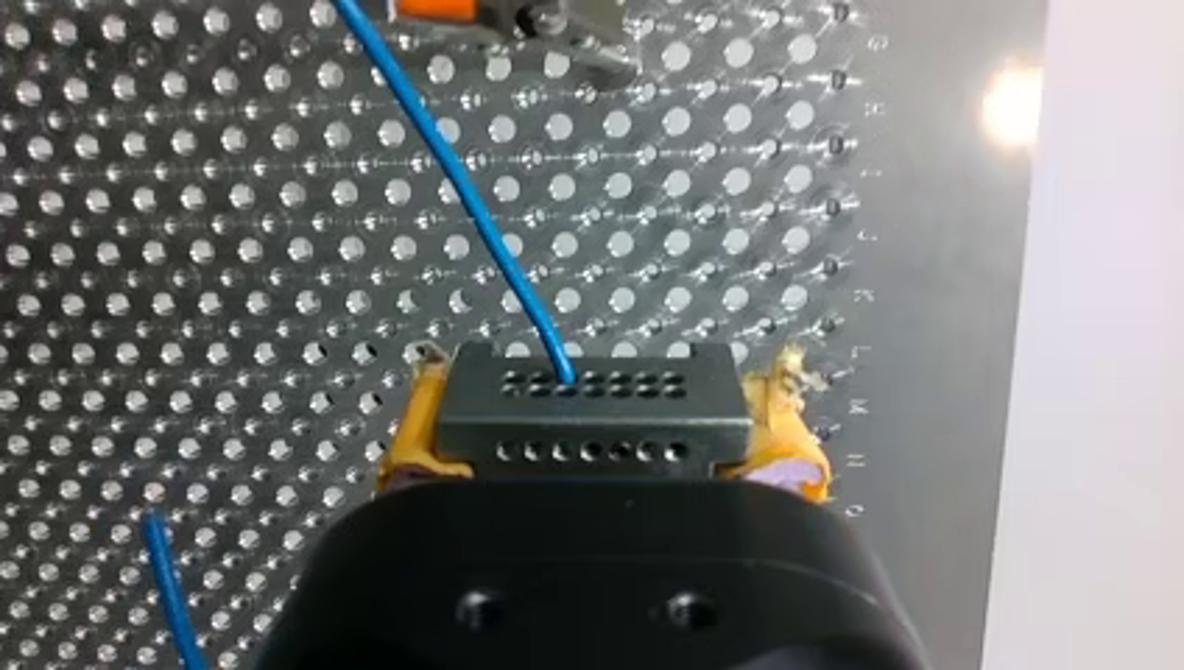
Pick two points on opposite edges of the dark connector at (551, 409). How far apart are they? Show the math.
True size ≈ 4.3 cm
Opposite edges: (439, 408), (746, 412)
Size in the image = sqrt((746 - 439)^2 + (412 - 408)^2) = 307 px
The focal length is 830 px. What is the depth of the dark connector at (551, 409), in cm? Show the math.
Distance = focal length * true size / size in the image = 830 * 4.3 / 307 = 11.6 cm
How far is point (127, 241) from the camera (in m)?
0.32
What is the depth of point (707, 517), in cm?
8.3
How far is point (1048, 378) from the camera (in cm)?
29.6
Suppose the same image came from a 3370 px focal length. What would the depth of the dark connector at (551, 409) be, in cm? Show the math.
Distance = focal length * true size / size in the image = 3370 * 4.3 / 307 = 47.2 cm
